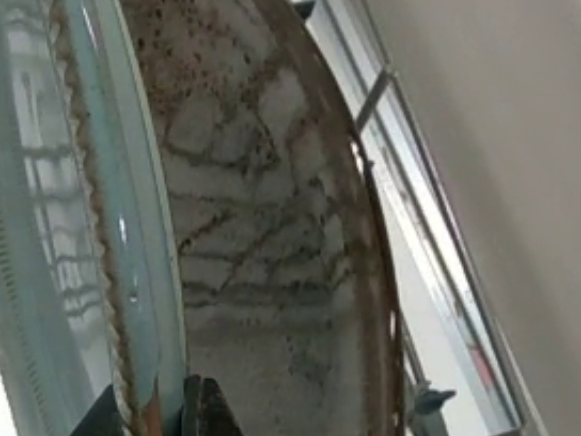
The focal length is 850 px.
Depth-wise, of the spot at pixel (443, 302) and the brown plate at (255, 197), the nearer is the brown plate at (255, 197).
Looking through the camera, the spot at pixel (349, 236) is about 20 cm away.
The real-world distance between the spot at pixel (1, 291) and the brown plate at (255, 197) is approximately 8 cm.
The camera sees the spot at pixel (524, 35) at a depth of 44 cm.
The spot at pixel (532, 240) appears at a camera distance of 47 cm.
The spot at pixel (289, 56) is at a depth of 22 cm.
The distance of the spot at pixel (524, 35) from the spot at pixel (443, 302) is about 15 cm.
